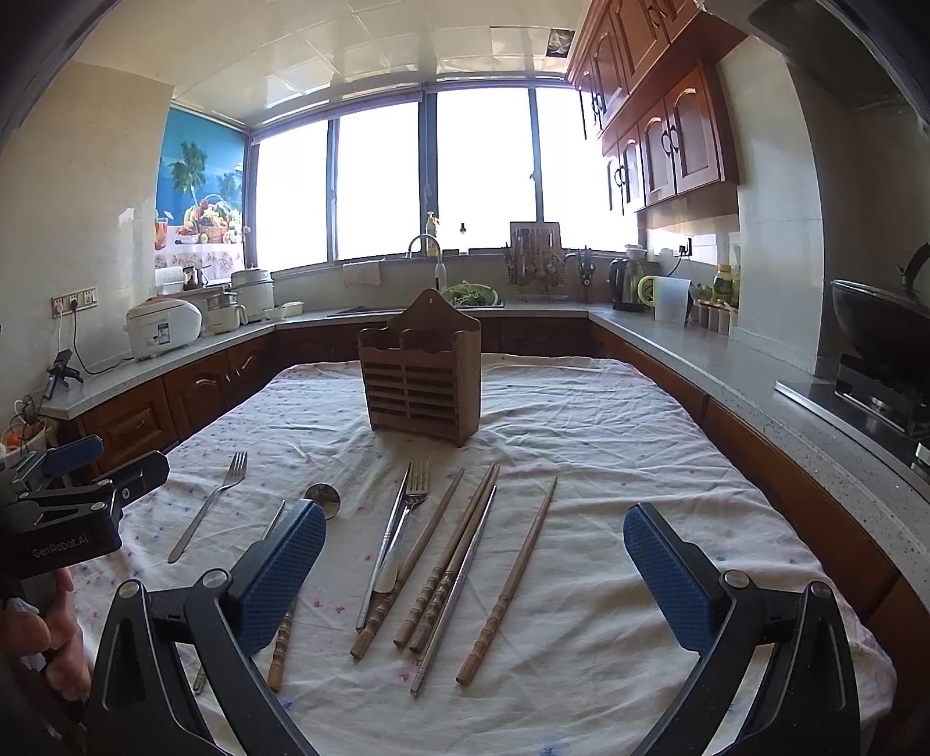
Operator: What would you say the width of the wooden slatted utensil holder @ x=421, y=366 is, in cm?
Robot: 15.7 cm
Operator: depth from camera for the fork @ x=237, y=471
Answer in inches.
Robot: 14.3 in
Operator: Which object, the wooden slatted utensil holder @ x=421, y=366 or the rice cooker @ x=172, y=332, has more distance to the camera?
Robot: The rice cooker
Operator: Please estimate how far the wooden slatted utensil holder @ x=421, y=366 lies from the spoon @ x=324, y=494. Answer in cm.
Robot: 18.9 cm
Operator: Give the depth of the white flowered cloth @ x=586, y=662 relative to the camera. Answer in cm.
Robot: 15.8 cm
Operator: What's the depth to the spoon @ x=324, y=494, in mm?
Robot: 307 mm
